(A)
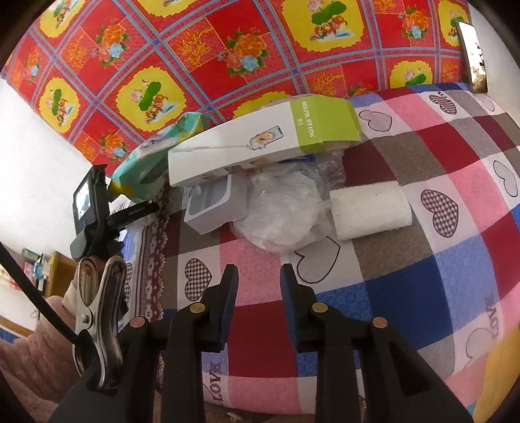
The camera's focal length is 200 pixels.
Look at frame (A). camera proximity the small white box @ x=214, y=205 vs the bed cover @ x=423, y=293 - The bed cover.
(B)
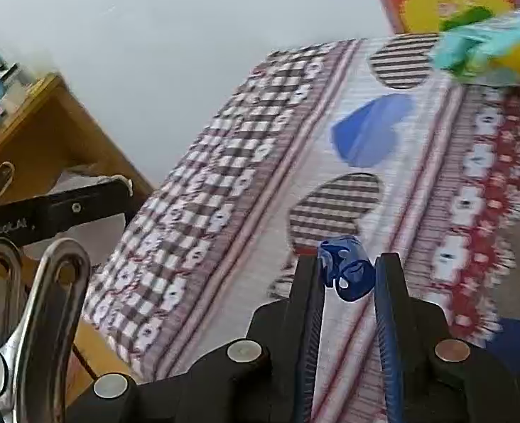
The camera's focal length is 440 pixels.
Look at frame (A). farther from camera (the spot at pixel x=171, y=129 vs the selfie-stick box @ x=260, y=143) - The spot at pixel x=171, y=129.
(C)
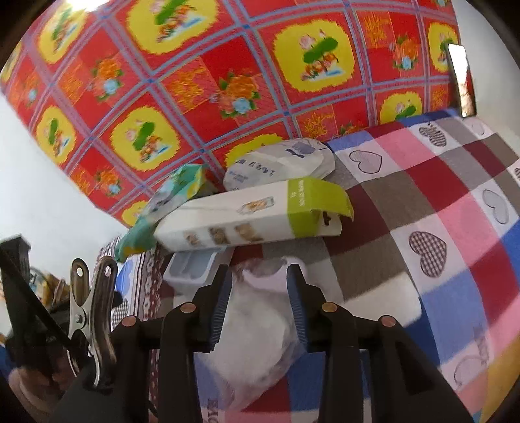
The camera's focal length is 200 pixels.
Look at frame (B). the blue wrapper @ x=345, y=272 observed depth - 5.0 in.
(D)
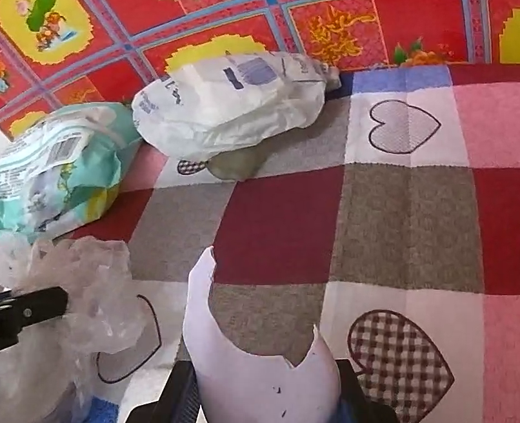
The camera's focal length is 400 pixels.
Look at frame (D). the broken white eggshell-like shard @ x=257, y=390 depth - 4.2 in.
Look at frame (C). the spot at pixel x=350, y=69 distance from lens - 8.5 in.
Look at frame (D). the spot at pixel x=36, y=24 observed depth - 13.0 in.
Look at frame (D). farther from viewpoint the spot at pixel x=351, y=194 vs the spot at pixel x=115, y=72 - The spot at pixel x=115, y=72.
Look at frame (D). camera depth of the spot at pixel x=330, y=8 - 10.7 in.
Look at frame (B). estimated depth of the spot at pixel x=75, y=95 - 45.4 in.
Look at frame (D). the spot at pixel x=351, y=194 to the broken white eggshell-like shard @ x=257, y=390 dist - 5.4 in.
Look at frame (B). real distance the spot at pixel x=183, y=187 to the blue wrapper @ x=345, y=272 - 13.3 in.
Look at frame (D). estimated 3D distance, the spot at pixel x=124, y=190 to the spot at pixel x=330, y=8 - 8.6 in.
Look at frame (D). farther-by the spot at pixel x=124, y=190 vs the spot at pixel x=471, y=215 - 5.5 in.
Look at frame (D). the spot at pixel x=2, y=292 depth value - 7.6 in.
